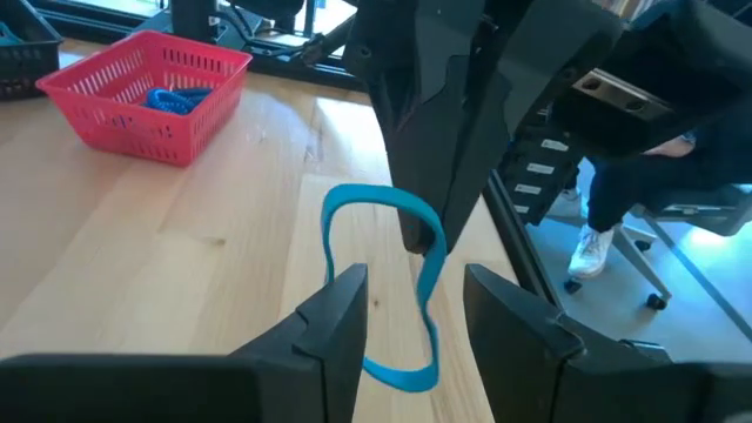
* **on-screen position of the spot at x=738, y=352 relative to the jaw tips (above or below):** Below.
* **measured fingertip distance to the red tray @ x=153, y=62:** 428 mm.
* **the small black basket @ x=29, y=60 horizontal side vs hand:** Left.
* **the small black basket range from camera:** 339 mm.
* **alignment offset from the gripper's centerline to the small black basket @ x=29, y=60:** Left: 325 mm, then up: 71 mm.
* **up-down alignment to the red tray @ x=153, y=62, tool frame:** Up: 71 mm.
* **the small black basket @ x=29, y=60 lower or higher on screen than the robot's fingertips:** Higher.
